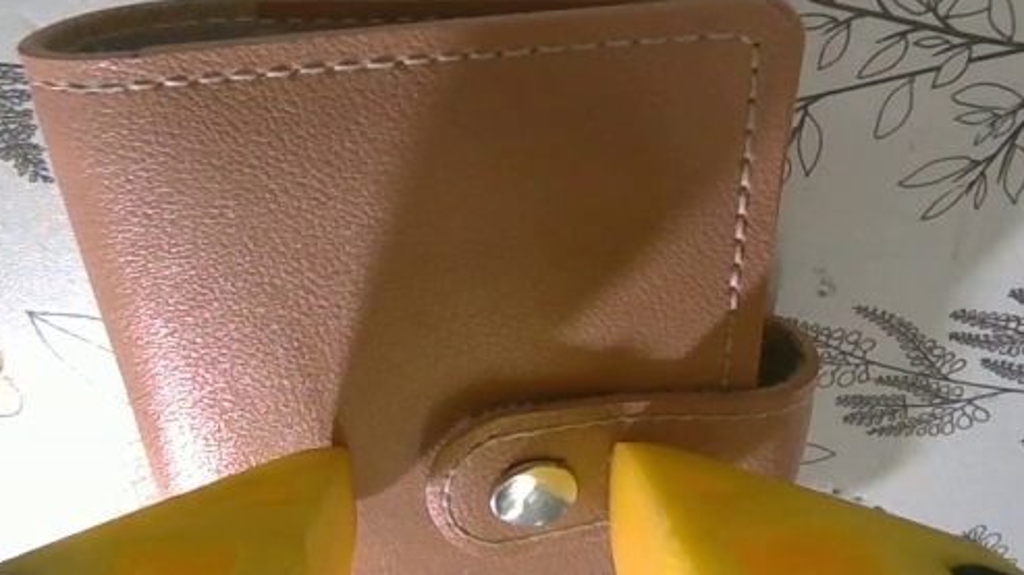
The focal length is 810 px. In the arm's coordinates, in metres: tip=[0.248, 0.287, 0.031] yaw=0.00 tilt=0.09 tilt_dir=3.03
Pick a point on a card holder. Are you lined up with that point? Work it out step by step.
Card holder: at (451, 237)
Going straight down, the gripper lands at: (483, 484)
Gap right in the picture ~ -0.003 m
Gap up in the picture ~ 0.033 m
Picture right, in the arm's axes = (cos(yaw), sin(yaw)) = (cos(0.00), sin(0.00)) = (1.000, 0.000)
Picture up, in the arm's axes = (-sin(yaw), cos(yaw)) = (0.000, 1.000)
Move = gap right * picture right + gap up * picture up = -0.003 * (1.000, 0.000) + 0.033 * (0.000, 1.000) = (-0.003, 0.033) m
Goal = tip + move = (0.248, 0.287) + (-0.003, 0.033) = (0.245, 0.320) m
Distance to move = sqrt((-0.003)**2 + 0.033**2) = 0.033 m
Lined up (within 0.02 m)? 0.033 >= 0.02, so no
